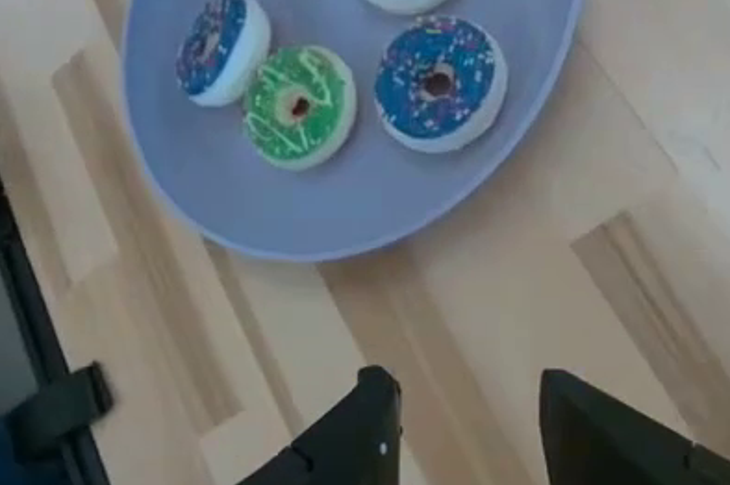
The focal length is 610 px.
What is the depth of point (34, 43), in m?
0.324
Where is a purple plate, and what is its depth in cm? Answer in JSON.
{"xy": [319, 213], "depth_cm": 23.2}
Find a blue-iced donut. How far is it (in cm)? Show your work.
Pixel: (441, 71)
Edge pixels: (425, 150), (458, 19)
Size in pixels = sqrt((458 - 425)^2 + (150 - 19)^2) = 135 px
True size: about 4.8 cm
Distance = focal length * true size / size in pixels = 610 * 4.8 / 135 = 21.7 cm
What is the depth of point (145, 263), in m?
0.279
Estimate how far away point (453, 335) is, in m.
0.222
